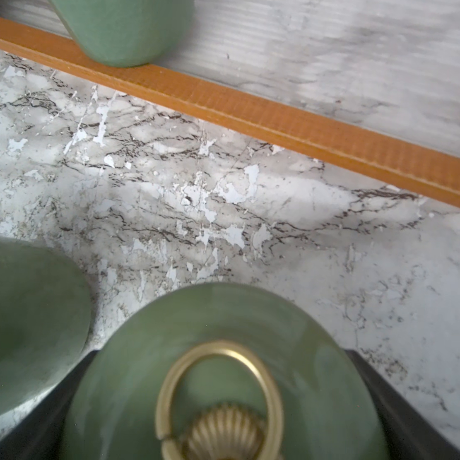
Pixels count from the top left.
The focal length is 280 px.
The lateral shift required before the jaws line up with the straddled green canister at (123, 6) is 1.9 in to the left.
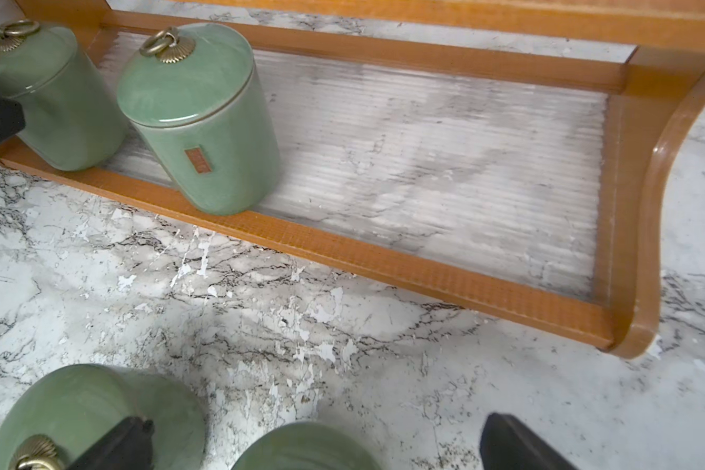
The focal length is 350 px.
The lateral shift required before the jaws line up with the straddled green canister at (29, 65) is 7.2 in to the left.
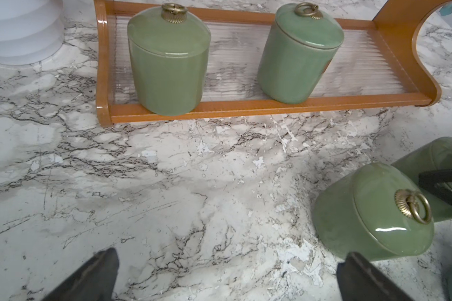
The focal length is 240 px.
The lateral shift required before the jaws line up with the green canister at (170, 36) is 1.9 in to the left.
